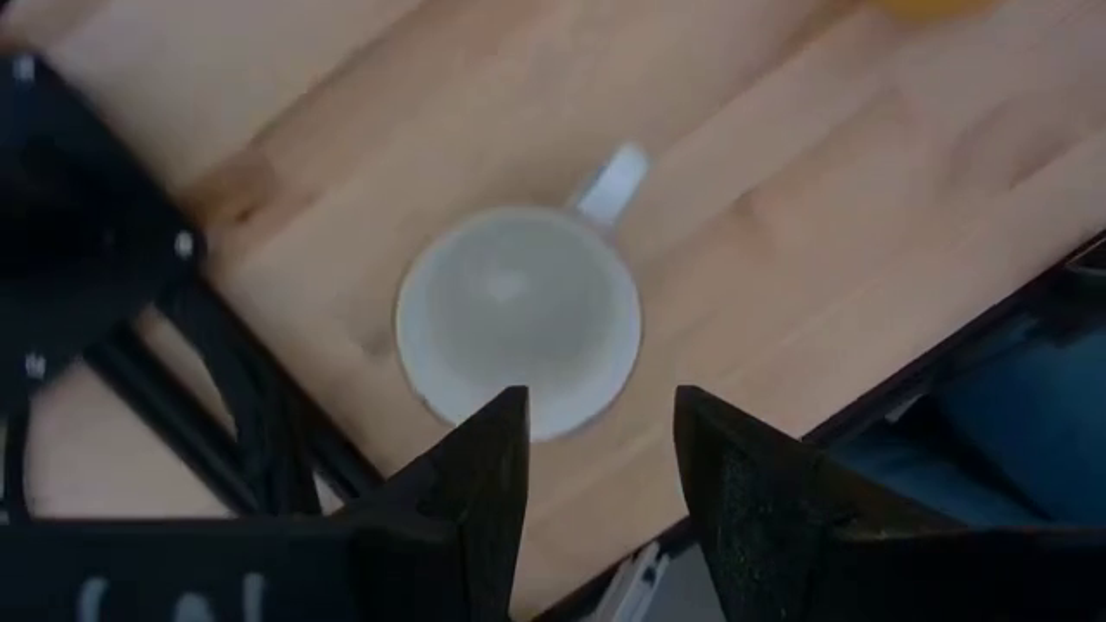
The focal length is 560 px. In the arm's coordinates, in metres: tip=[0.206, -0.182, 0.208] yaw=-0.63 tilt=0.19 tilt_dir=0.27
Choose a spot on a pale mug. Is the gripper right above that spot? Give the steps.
Pale mug: pixel (519, 318)
Where the gripper would land: (552, 314)
Error right in the image ≈ -0.012 m
Error up in the image ≈ -0.002 m
Image right, in the arm's axes = (cos(yaw), sin(yaw)) = (cos(-0.63), sin(-0.63)) = (0.808, -0.589)
Image up, in the arm's axes = (-sin(yaw), cos(yaw)) = (0.589, 0.808)
Move = error right × image right + error up × image up = -0.012 × (0.808, -0.589) + (-0.002) × (0.589, 0.808) = (-0.011, 0.005) m
Goal = tip + move = (0.206, -0.182) + (-0.011, 0.005) = (0.195, -0.177) m
Distance to move = √((-0.011)² + 0.005²) = 0.012 m
Lined up (within 0.02 m)? 0.012 < 0.02, so yes
